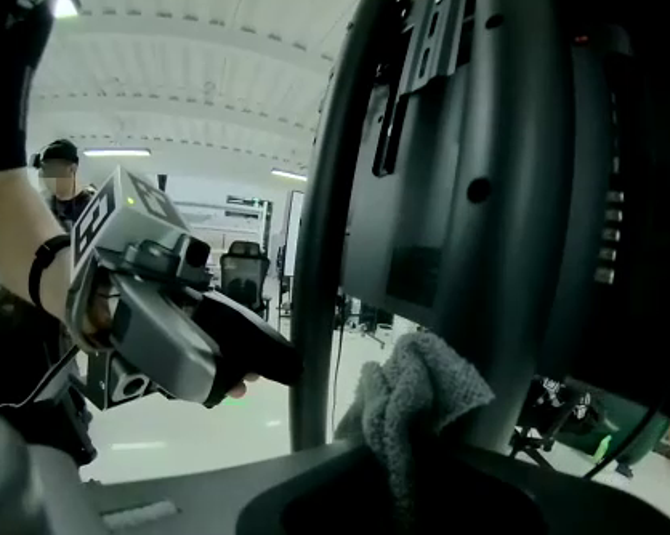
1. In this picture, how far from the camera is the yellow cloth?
Not visible
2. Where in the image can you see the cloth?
(409,394)
